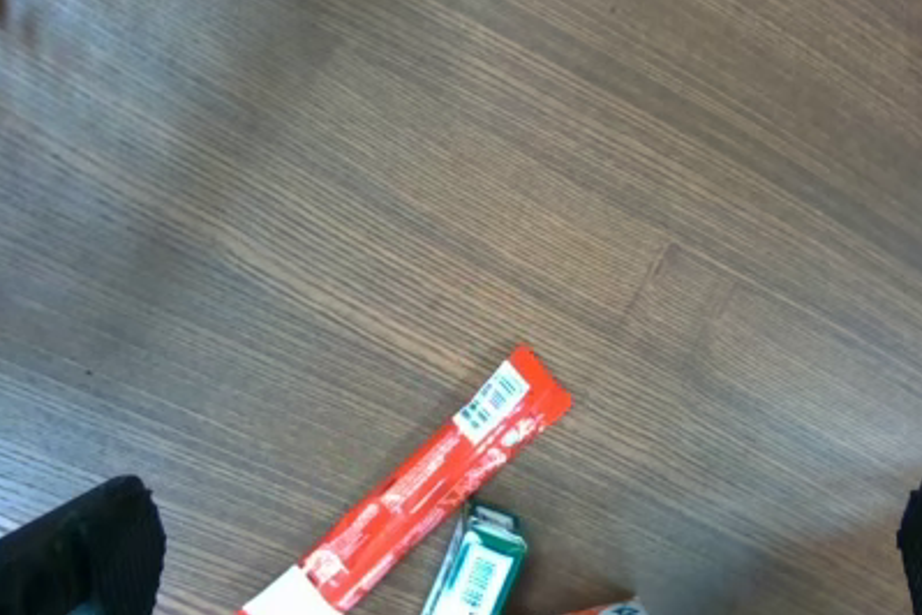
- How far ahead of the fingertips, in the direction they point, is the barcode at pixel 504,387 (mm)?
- 184 millimetres
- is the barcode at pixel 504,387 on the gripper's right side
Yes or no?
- no
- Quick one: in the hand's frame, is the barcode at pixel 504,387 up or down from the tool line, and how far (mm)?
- down 115 millimetres
